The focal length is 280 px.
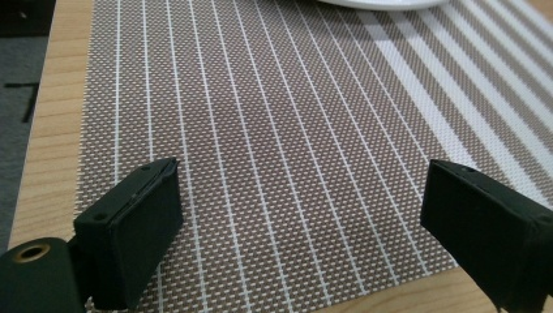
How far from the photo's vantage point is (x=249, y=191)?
0.11 meters

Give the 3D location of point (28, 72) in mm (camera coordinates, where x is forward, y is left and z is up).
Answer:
(790, 699, 237)

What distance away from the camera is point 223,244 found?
0.10 m

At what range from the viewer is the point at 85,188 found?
0.10m

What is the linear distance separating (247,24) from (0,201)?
753mm

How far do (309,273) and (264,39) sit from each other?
0.396 ft

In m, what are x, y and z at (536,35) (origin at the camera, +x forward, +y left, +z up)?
(0.195, -0.180, 0.084)

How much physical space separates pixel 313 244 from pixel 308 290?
0.050 ft

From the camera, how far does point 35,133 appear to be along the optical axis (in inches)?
4.31

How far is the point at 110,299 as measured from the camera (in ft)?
0.20

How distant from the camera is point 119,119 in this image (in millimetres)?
117

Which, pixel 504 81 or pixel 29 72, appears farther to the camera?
pixel 29 72

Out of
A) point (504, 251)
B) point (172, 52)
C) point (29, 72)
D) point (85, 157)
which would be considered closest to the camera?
point (504, 251)

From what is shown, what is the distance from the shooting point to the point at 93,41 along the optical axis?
0.14 meters

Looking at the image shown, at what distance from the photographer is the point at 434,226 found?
0.09 m

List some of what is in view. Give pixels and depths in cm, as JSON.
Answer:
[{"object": "placemat", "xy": [274, 118], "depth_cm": 12.9}]

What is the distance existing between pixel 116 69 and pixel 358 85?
0.387 feet

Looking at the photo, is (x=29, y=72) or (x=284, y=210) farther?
(x=29, y=72)
